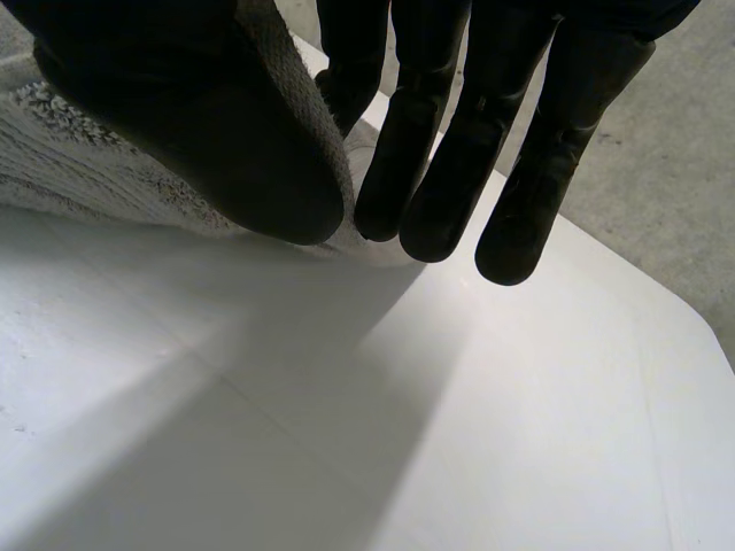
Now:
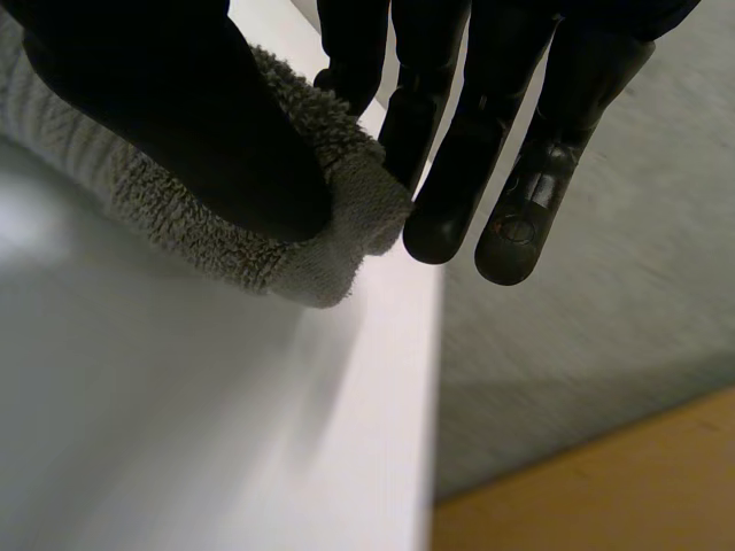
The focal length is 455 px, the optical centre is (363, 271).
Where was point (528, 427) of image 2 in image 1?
out of view
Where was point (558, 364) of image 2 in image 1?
out of view
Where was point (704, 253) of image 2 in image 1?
out of view
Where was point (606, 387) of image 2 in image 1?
out of view
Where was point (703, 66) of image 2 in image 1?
out of view
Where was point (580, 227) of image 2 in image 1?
out of view
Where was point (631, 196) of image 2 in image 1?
out of view
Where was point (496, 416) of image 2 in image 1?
out of view
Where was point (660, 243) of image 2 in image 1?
out of view
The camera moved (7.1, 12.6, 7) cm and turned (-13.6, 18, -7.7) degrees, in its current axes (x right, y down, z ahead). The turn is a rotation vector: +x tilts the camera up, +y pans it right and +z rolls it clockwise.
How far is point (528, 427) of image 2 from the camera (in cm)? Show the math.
In image 1: out of view, so can't triangulate
Depth ~ 82.3 cm
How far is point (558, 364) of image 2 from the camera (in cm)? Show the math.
In image 1: out of view, so can't triangulate
Depth ~ 75.1 cm
